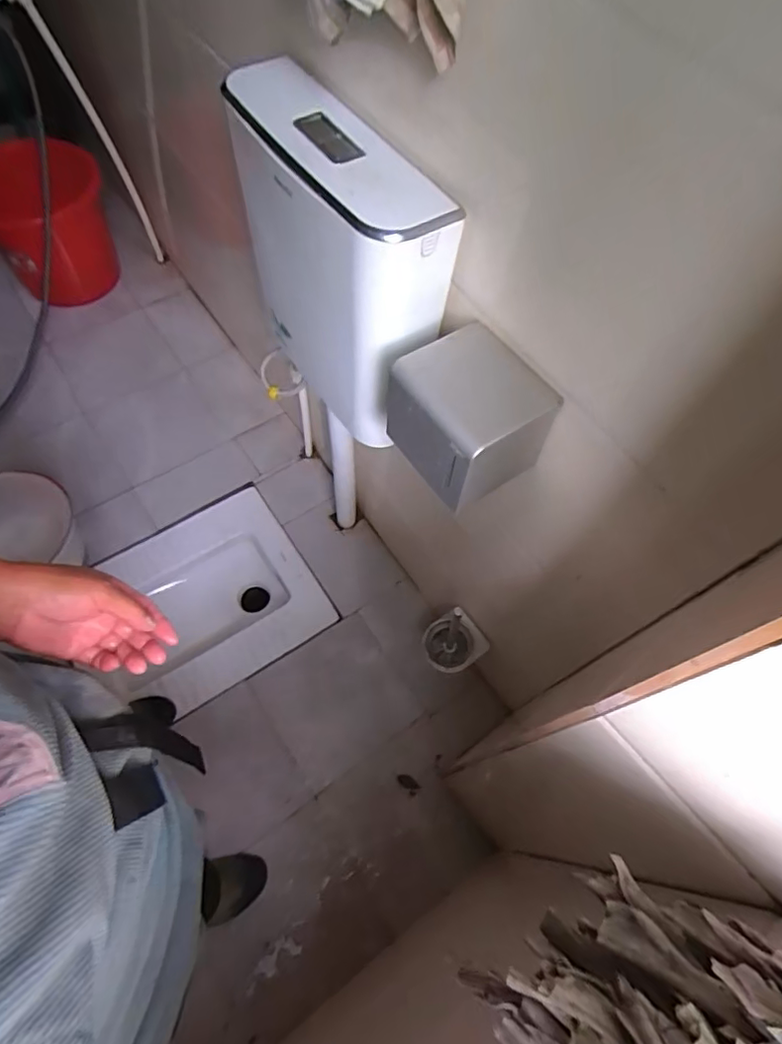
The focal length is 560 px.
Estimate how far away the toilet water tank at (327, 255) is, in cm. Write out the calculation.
Opposite edges: (289, 59), (367, 446)
Actual size ≈ 53.3 cm
Size in the image = sqrt((367 - 289)^2 + (446 - 59)^2) = 395 px
Depth = focal length * actual size / size in the image = 560 * 53.3 / 395 = 75.6 cm
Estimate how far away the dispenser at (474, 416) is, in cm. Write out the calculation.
Opposite edges: (417, 349), (521, 473)
Actual size ≈ 19.1 cm
Size in the image = sqrt((521 - 417)^2 + (473 - 349)^2) = 162 px
Depth = focal length * actual size / size in the image = 560 * 19.1 / 162 = 66.0 cm
